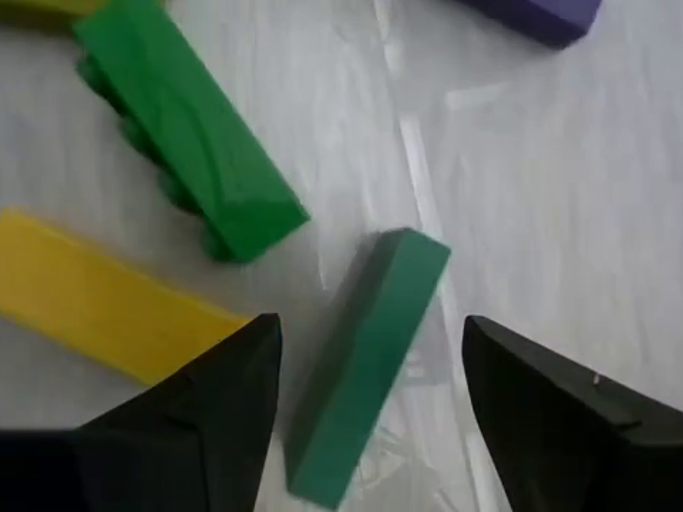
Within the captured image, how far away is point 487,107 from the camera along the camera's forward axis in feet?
0.476

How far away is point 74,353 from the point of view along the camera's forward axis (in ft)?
0.414

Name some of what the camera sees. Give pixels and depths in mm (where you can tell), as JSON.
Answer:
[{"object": "yellow bar", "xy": [93, 296], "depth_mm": 115}, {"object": "purple block", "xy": [534, 14]}, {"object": "studded green block", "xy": [187, 128], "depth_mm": 103}, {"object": "slim green bar", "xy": [367, 361], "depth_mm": 114}]

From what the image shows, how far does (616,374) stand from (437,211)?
0.265 ft

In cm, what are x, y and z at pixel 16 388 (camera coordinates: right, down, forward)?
(-8.9, 3.6, 12.4)

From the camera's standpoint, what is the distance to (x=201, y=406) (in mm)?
62

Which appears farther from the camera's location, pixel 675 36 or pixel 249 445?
pixel 675 36

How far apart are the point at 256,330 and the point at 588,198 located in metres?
0.118

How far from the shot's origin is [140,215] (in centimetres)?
12.9

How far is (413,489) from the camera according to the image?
0.141 metres

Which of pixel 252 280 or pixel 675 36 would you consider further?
pixel 675 36

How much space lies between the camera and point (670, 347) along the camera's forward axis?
15.5 centimetres

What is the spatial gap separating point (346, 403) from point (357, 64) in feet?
0.318

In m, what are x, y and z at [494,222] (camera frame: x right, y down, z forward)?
(0.048, -0.010, 0.145)

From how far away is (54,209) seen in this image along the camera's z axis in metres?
0.125

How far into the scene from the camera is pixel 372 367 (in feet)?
0.374

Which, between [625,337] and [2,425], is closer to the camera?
[2,425]

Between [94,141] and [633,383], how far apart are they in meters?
0.183
